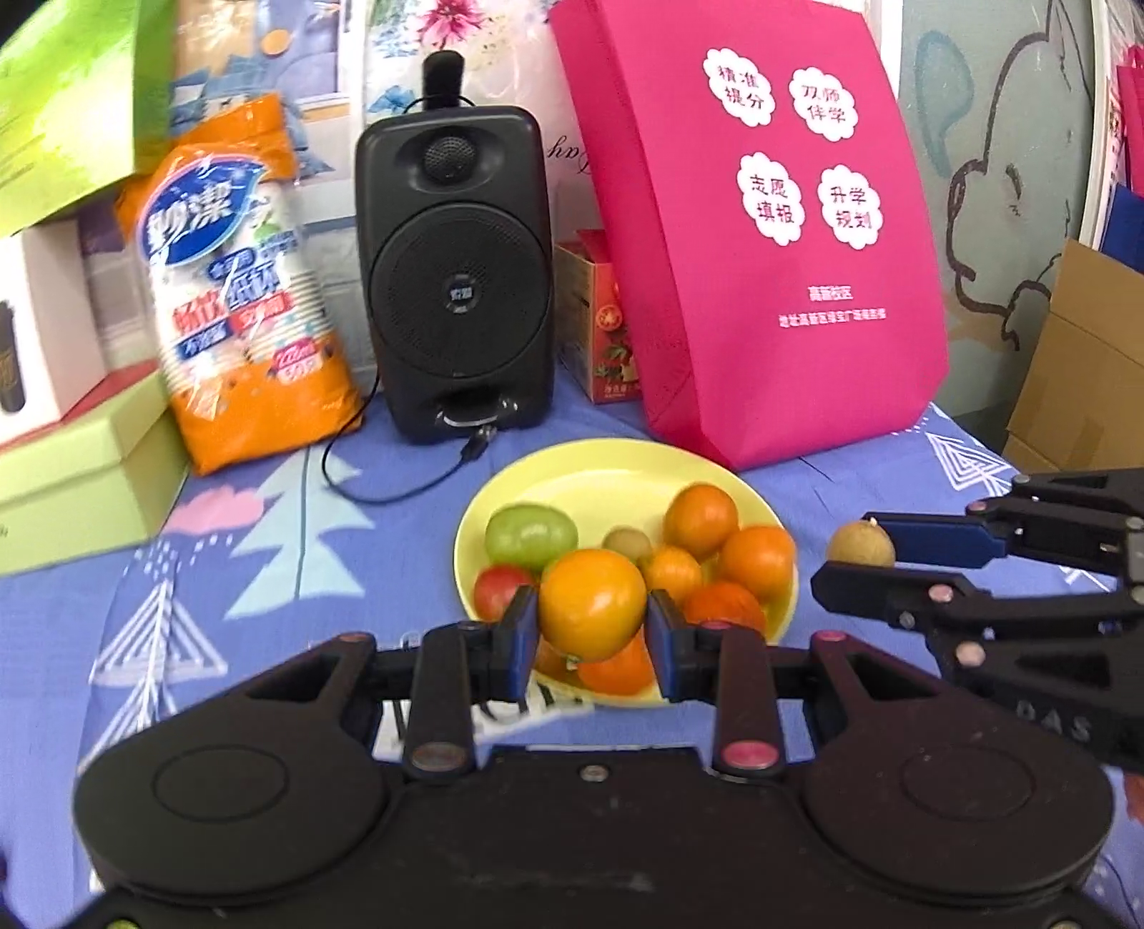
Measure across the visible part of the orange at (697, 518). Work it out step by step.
Real size: about 3.6 cm
Edges: (670, 504), (728, 535)
Size in the image = sqrt((728 - 670)^2 + (535 - 504)^2) = 66 px
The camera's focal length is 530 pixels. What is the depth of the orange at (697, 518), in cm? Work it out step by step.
Distance = focal length * real size / size in the image = 530 * 3.6 / 66 = 28.9 cm
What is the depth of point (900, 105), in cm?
46.7
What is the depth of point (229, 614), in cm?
24.5
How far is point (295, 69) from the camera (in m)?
0.282
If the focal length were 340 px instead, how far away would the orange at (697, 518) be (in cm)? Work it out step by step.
Distance = focal length * real size / size in the image = 340 * 3.6 / 66 = 18.5 cm
